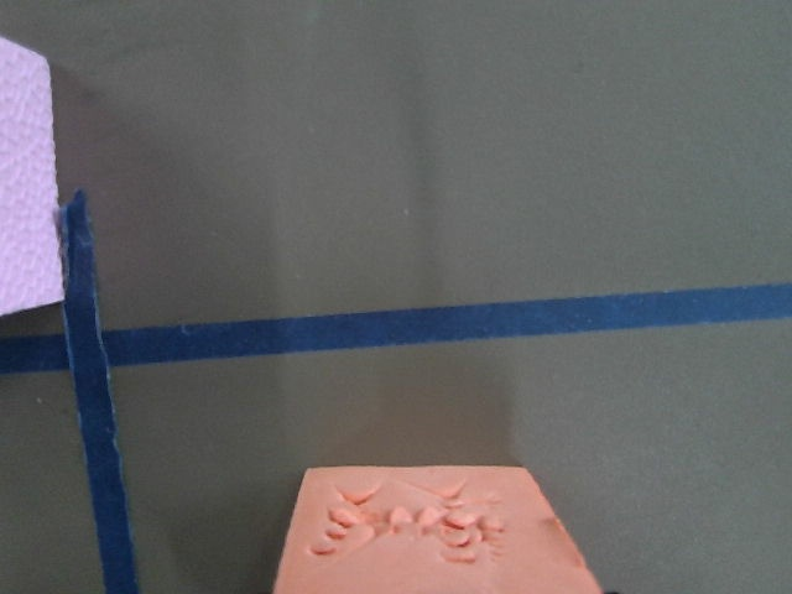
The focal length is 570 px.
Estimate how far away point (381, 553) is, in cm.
11.8
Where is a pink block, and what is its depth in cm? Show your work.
Pixel: (31, 271)
Endpoints: (31, 52), (31, 307)
Size in the image = 307 - 52 = 255 px
Real size ≈ 6.0 cm
Depth = focal length × real size / size in the image = 570 × 6.0 / 255 = 13.4 cm
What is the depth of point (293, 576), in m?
0.11
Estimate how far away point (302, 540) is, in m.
0.12
